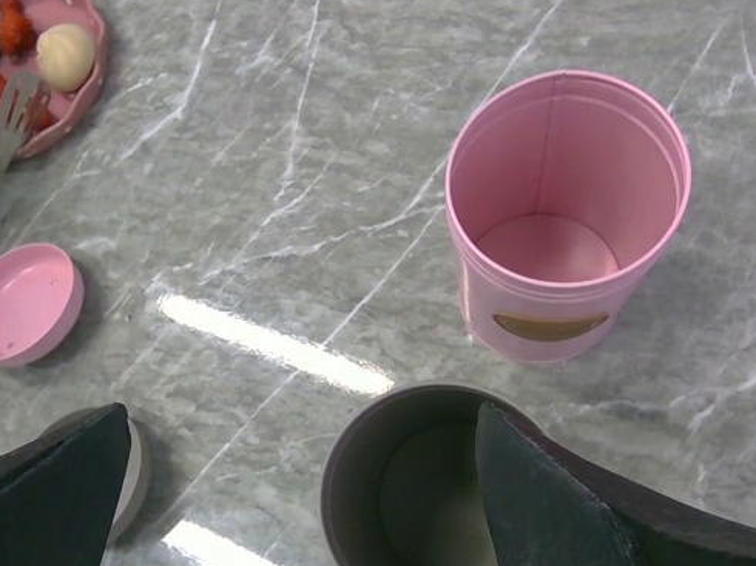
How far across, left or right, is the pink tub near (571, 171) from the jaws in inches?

Right by 6.0 in.

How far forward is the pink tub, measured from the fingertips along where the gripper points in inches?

~8.9 in.

